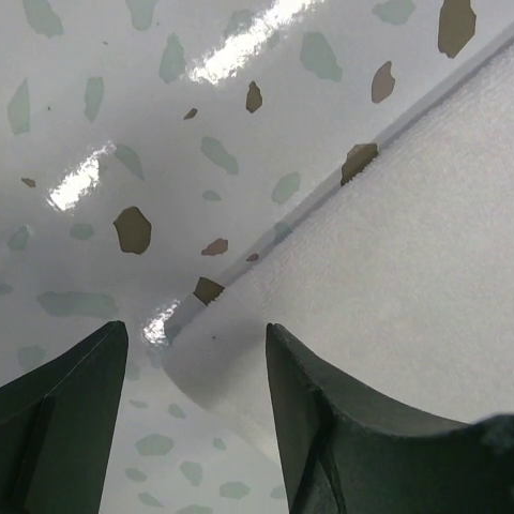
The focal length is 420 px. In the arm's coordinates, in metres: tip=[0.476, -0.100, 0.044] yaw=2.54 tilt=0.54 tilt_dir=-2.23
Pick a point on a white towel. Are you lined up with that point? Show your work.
White towel: pixel (414, 281)
Spot straight below the gripper: (194, 299)
Offset right in the picture ~ 0.095 m
Offset up in the picture ~ 0.007 m
Picture right, in the arm's axes = (cos(yaw), sin(yaw)) = (cos(2.54), sin(2.54)) = (-0.824, 0.566)
Picture up, in the arm's axes = (-sin(yaw), cos(yaw)) = (-0.566, -0.824)
Move = offset right * picture right + offset up * picture up = 0.095 * (-0.824, 0.566) + 0.007 * (-0.566, -0.824) = (-0.082, 0.048) m
Target = tip + move = (0.476, -0.100) + (-0.082, 0.048) = (0.394, -0.052) m
Length of the move = sqrt((-0.082)**2 + 0.048**2) = 0.095 m
Lined up (within 0.02 m)? 0.095 >= 0.02, so no
